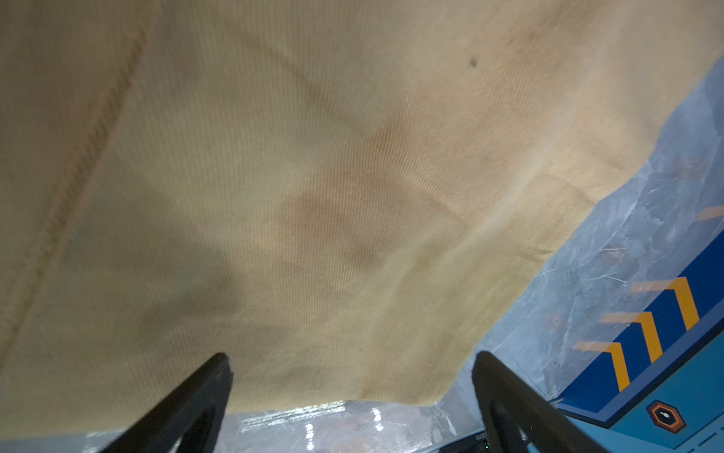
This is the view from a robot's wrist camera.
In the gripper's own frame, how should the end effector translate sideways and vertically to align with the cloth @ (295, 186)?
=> It's 24mm to the left and 55mm up in the gripper's frame.
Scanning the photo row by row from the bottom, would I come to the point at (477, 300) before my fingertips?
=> No.
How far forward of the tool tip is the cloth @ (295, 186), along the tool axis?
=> About 33mm.
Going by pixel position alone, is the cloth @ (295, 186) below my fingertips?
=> No.
